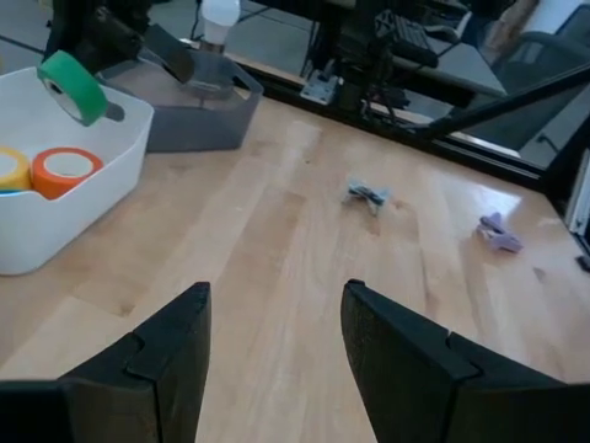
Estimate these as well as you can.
the grey bin at column 204, row 110 lateral side	left
Fingers up or down in cam image for the grey bin at column 204, row 110	up
nearest to gripper (the white bin at column 14, row 228 | the orange tape roll at column 63, row 165)	white bin
